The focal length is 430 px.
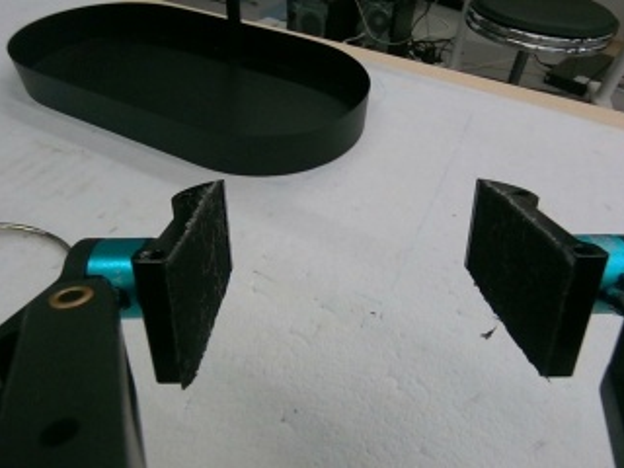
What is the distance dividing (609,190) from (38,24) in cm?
46.0

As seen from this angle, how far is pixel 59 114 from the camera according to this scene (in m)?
0.311

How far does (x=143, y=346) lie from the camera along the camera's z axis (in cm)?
18.2

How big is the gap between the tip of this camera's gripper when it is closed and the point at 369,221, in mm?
133

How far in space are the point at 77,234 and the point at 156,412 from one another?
4.49 inches

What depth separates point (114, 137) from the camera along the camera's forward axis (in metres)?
0.292

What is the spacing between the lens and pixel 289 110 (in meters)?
0.327

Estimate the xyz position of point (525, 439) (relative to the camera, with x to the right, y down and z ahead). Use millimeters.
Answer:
(82, 79, 160)

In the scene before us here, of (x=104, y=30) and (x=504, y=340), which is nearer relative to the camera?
(x=504, y=340)

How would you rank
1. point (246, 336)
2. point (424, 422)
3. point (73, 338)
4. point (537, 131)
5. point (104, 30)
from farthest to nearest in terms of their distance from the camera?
point (104, 30), point (537, 131), point (246, 336), point (424, 422), point (73, 338)

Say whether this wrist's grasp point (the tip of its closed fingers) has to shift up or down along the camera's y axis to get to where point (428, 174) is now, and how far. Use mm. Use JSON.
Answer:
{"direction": "up", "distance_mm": 45}

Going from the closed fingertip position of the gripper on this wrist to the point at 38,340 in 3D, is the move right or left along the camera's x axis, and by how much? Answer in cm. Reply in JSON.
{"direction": "left", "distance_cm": 4.9}

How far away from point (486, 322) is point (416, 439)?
0.067m

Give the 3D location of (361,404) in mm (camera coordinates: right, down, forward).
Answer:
(20, 68, 168)

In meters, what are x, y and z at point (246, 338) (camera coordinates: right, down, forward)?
(-0.029, 0.046, 0.187)

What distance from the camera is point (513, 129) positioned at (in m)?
0.323

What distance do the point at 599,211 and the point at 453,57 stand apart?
1.630m

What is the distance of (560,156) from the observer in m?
0.298

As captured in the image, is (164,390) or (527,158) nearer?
(164,390)

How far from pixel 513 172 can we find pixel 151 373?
0.817ft

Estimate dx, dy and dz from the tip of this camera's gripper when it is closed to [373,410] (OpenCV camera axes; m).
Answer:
(0.014, 0.063, 0.054)

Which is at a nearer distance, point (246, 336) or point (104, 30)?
point (246, 336)

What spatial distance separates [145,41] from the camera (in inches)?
16.03

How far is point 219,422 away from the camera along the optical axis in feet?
0.528

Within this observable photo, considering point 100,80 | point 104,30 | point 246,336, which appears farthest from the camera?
point 104,30

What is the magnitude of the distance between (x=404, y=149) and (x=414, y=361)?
163 mm

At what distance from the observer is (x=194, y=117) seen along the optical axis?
0.314 metres
